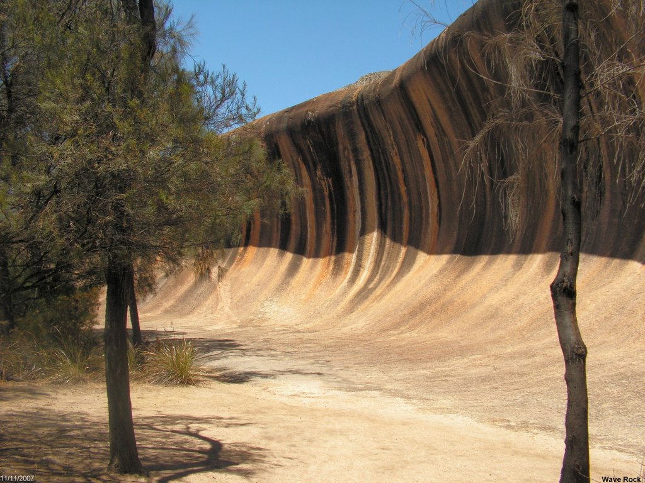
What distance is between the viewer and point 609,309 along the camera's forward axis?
10.3m

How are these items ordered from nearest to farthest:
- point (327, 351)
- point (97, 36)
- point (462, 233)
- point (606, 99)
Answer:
point (606, 99), point (97, 36), point (327, 351), point (462, 233)

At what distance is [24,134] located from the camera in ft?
18.8

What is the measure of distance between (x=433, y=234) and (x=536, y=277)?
4055 mm

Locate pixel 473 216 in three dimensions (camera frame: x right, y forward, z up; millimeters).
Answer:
(3355, 14984, 567)

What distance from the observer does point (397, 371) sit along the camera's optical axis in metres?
10.3

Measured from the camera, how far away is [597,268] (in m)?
11.4

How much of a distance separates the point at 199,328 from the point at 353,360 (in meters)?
7.22

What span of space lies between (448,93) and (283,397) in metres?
8.43

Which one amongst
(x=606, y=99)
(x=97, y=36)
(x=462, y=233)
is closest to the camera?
(x=606, y=99)

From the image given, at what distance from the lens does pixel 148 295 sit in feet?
76.4

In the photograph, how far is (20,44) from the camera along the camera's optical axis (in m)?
6.09

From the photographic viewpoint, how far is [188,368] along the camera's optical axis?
9469mm

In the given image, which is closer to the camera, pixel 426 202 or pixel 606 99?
pixel 606 99

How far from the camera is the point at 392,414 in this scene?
7.63 m

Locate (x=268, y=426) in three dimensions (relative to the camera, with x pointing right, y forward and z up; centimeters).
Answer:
(-57, 699, -192)

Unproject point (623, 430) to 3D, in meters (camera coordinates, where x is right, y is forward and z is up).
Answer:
(2.88, 6.43, -1.81)

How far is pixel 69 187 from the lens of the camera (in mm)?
4473

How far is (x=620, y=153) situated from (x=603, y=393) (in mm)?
4211

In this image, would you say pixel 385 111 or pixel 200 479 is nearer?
pixel 200 479

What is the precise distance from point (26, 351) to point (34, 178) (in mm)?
5224

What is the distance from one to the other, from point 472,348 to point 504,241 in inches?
139

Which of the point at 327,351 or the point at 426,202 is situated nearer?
the point at 327,351
